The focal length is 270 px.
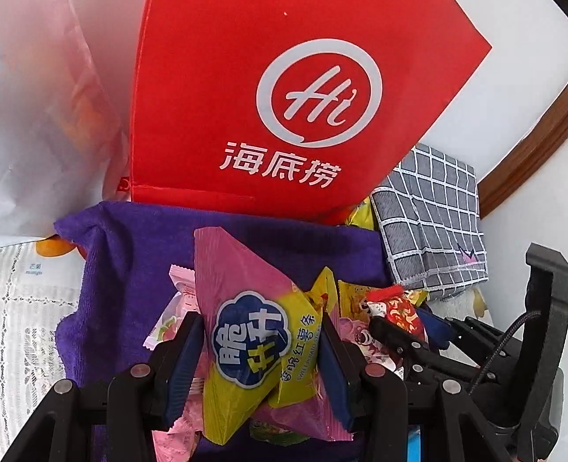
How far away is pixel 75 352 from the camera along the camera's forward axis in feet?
0.367

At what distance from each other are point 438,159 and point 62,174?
488 millimetres

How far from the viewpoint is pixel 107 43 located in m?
0.157

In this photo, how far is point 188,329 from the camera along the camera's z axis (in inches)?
3.69

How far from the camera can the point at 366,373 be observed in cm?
7.2

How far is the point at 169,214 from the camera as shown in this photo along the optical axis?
0.652ft

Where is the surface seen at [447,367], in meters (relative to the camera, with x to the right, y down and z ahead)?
(0.105, 0.081, 0.131)

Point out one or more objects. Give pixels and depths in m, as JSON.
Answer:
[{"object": "glossy pink-yellow packet", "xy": [256, 340], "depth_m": 0.092}]

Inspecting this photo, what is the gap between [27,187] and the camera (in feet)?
0.365

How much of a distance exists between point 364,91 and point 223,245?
13.3 cm

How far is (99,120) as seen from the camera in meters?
0.155

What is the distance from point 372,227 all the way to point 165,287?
0.741 ft

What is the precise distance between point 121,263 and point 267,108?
152mm

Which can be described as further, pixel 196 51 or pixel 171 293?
pixel 171 293

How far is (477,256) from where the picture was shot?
40.7 cm

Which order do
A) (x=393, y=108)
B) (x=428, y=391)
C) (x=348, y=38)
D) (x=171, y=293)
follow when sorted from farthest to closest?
1. (x=171, y=293)
2. (x=393, y=108)
3. (x=348, y=38)
4. (x=428, y=391)

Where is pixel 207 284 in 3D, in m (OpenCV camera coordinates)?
(-0.032, 0.022, 0.107)

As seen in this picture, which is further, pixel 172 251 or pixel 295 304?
pixel 172 251
